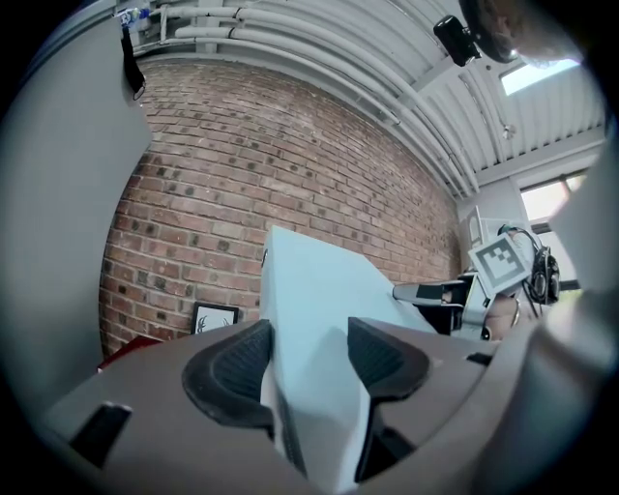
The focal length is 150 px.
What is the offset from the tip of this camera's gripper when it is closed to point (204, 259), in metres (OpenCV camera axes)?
(-0.379, -0.011, 0.343)

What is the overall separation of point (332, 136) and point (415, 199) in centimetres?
91.3

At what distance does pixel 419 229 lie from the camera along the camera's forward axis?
41.72 inches

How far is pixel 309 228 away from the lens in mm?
638

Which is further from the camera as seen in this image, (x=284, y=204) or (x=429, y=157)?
(x=429, y=157)

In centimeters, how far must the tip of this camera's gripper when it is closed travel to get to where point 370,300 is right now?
6.1

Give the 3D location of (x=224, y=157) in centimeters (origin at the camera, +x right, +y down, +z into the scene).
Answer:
(-36.5, -39.2, 52.2)

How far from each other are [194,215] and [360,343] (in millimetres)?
617

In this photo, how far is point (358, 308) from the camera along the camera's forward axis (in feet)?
0.402

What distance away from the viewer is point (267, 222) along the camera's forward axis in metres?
0.565

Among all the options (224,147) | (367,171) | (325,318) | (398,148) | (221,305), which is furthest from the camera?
(398,148)

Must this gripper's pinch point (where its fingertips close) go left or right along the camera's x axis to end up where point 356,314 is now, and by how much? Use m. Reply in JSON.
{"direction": "right", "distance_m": 0.033}

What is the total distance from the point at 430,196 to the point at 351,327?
192.6cm

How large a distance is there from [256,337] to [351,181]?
88.8cm

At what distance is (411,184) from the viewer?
1139 mm

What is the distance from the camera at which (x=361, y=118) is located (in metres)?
1.006

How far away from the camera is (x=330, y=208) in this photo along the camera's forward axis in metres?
0.699

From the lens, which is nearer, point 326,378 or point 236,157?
point 326,378

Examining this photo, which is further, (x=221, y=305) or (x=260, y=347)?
(x=221, y=305)

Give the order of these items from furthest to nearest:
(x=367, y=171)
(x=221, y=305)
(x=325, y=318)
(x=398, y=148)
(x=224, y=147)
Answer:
(x=398, y=148), (x=367, y=171), (x=224, y=147), (x=221, y=305), (x=325, y=318)

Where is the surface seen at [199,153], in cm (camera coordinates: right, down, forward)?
(-47.1, -40.7, 47.7)

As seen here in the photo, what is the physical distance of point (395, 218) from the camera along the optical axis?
91.9 centimetres

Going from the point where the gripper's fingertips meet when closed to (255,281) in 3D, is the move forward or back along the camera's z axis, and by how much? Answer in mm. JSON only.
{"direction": "forward", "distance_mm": 407}

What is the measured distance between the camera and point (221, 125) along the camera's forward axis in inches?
20.72

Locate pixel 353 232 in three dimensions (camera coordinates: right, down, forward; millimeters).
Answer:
(230, -78, 739)

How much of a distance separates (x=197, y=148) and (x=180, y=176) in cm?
15.6

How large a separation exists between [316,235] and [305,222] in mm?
76
